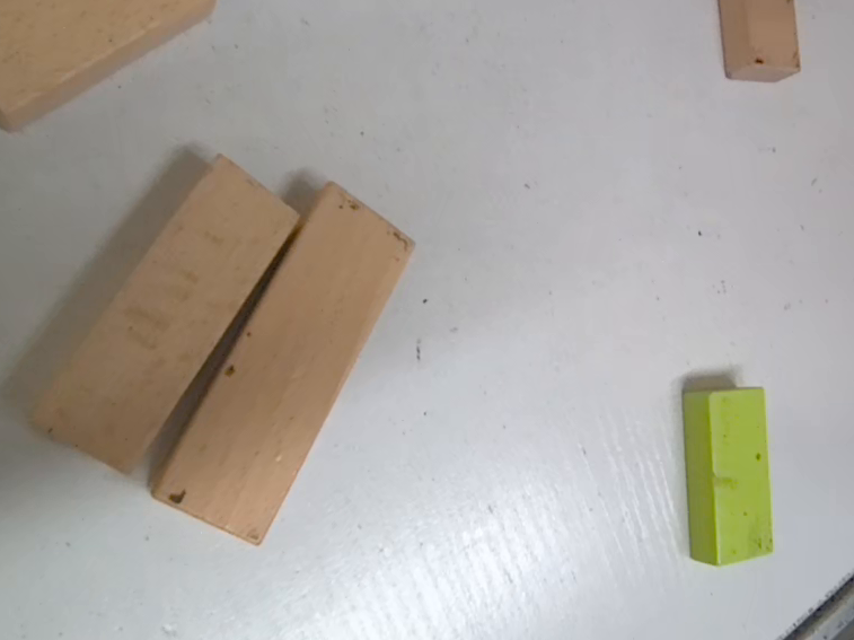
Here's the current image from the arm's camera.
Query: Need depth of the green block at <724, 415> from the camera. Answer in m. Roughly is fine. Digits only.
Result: 0.27
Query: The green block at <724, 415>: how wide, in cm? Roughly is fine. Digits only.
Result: 3
